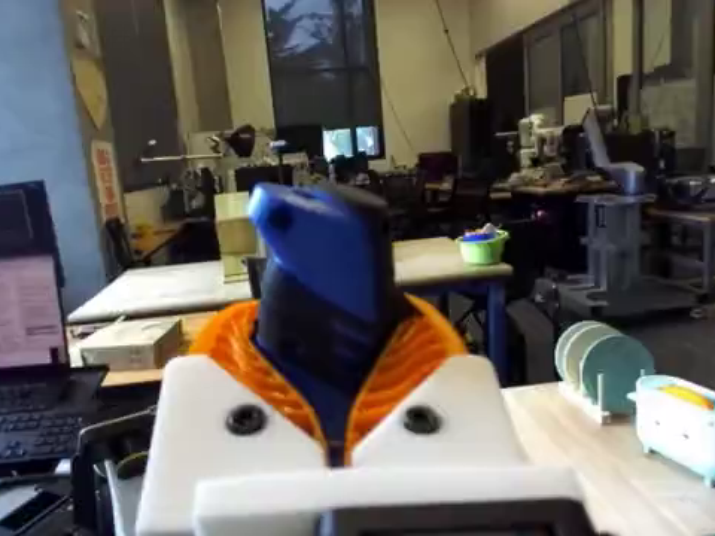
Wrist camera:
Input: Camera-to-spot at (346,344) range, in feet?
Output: ~0.5 feet.
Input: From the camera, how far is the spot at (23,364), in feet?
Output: ~3.6 feet.
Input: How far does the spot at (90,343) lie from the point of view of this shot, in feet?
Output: ~4.3 feet.
